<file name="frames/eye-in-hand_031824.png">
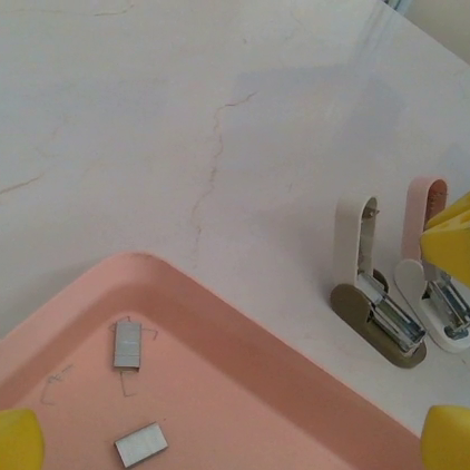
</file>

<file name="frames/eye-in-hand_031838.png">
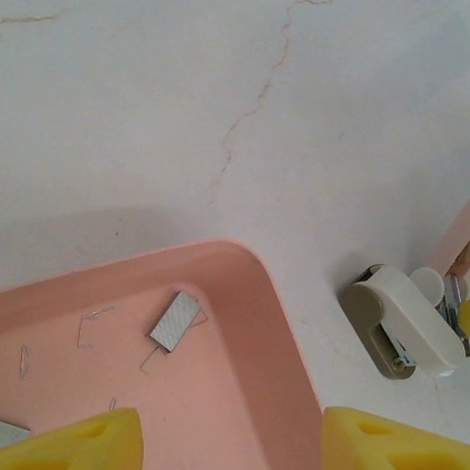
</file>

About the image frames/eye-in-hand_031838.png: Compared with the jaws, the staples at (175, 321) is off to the left.
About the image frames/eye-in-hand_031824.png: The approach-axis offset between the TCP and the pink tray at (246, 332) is 102 mm.
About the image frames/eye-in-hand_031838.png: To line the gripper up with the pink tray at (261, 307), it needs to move 13 mm to the right.
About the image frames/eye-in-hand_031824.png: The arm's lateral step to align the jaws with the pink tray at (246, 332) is 8 mm to the right.
